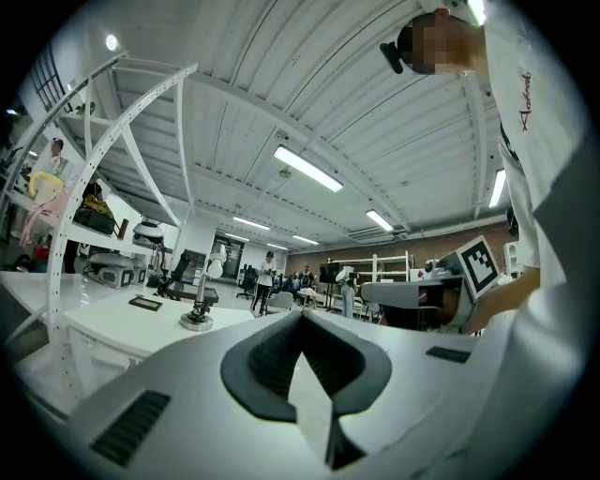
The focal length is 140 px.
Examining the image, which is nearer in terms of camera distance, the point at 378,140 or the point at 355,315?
the point at 378,140

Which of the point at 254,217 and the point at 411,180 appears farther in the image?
the point at 254,217

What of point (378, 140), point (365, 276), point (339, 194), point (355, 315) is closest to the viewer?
point (378, 140)

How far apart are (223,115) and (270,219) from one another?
3593 millimetres

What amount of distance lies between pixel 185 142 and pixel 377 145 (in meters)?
3.15

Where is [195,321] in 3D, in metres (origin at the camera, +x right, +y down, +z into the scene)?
(-0.441, 0.364, 0.478)

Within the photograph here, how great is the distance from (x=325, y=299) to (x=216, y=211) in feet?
15.97

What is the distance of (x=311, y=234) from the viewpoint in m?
5.41

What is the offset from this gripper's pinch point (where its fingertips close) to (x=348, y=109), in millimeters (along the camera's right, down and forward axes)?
(526, -1410, 1040)

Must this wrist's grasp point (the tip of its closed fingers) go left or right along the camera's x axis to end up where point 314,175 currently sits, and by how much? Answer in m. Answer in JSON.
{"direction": "right", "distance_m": 0.235}

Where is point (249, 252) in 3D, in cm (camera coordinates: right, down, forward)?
(-189.0, 62.1, 538.3)

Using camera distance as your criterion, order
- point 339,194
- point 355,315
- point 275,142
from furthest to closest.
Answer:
point 355,315, point 339,194, point 275,142

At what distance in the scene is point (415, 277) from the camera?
2878mm

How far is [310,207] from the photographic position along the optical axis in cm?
370.3

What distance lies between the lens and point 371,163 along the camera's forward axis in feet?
6.49

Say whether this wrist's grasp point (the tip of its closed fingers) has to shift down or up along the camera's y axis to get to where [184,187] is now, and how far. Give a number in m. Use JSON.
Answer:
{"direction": "up", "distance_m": 0.664}

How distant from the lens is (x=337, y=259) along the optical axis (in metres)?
5.50

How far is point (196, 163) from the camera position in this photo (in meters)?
2.40

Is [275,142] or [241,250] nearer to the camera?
[275,142]

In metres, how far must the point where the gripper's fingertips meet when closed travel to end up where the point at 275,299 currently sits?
2.27

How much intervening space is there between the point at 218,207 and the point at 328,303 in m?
5.10

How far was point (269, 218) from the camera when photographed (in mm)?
4789

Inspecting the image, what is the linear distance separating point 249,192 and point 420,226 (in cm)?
491.7

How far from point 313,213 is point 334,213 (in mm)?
586

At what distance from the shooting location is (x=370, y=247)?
4.68 m

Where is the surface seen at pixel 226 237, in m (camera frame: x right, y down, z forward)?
(-2.858, 0.030, 5.310)

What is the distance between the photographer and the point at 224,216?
176.80 inches
